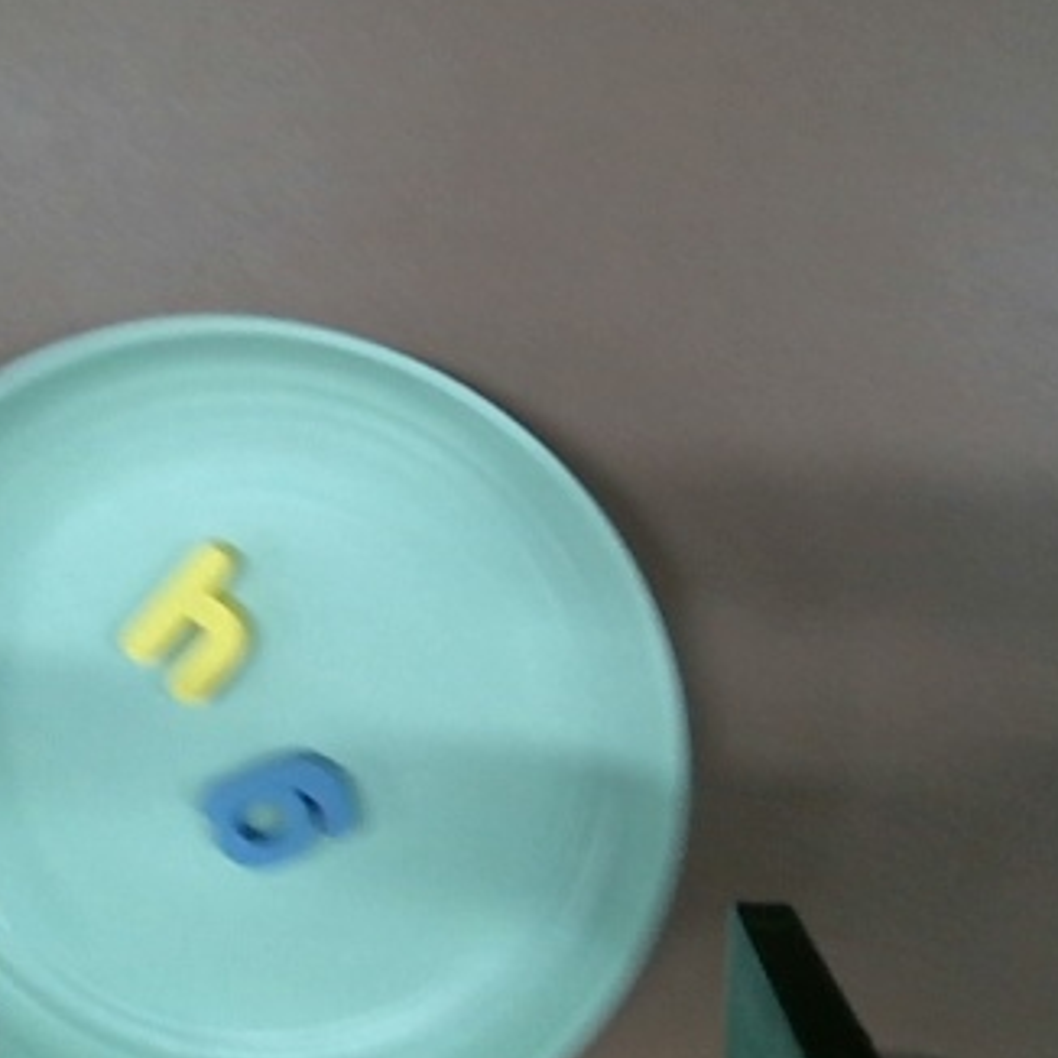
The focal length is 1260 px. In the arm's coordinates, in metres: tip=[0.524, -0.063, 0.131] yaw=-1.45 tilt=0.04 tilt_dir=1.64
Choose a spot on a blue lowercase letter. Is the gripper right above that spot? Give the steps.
Blue lowercase letter: at (277, 806)
Spot straight below the gripper: (416, 701)
Offset right in the picture ≈ -0.033 m
Offset up in the picture ≈ -0.024 m
Picture right, in the arm's axes = (cos(yaw), sin(yaw)) = (cos(-1.45), sin(-1.45)) = (0.121, -0.993)
Picture up, in the arm's axes = (-sin(yaw), cos(yaw)) = (0.993, 0.121)
Move = offset right · picture right + offset up · picture up = -0.033 · (0.121, -0.993) + (-0.024) · (0.993, 0.121) = (-0.028, 0.030) m
New position = tip + move = (0.524, -0.063) + (-0.028, 0.030) = (0.496, -0.033) m
Length of the move = √((-0.028)² + 0.030²) = 0.041 m
Lined up (within 0.02 m)? 0.041 ≥ 0.02, so no
